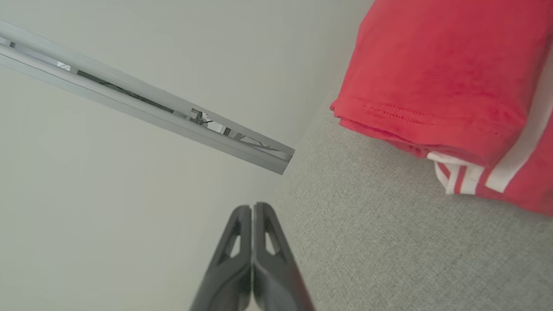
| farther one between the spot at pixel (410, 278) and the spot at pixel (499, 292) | The spot at pixel (410, 278). |
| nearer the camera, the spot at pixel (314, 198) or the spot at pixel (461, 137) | The spot at pixel (461, 137). |
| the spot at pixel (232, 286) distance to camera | 7.2 centimeters. |
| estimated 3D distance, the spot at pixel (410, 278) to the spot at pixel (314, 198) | 15.5 centimeters. |
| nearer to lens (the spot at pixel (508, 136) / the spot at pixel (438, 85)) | The spot at pixel (508, 136). |
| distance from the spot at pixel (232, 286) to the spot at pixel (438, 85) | 15.7 centimeters. |
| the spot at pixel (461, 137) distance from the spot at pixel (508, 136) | 1.7 centimeters. |
